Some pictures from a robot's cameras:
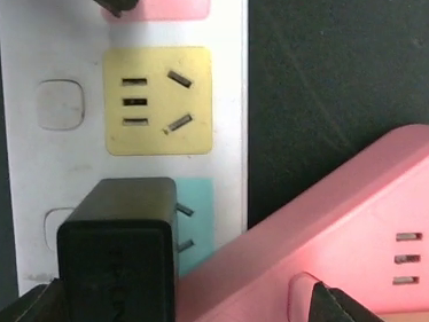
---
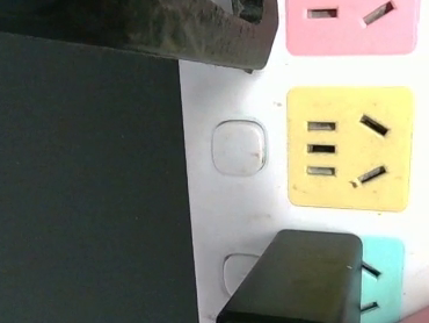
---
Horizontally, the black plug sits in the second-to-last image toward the left.
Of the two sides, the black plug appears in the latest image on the right.
